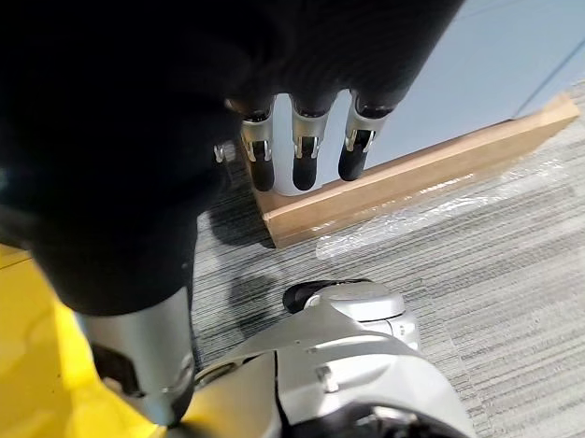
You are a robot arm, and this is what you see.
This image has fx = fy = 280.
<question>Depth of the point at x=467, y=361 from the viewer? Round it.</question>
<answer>Depth: 51 cm.</answer>
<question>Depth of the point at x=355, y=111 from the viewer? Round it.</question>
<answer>Depth: 11 cm.</answer>
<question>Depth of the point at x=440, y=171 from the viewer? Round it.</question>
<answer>Depth: 52 cm.</answer>
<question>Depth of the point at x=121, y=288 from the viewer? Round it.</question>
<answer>Depth: 6 cm.</answer>
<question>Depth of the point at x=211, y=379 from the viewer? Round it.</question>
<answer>Depth: 12 cm.</answer>
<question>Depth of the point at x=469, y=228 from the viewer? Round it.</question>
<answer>Depth: 57 cm.</answer>
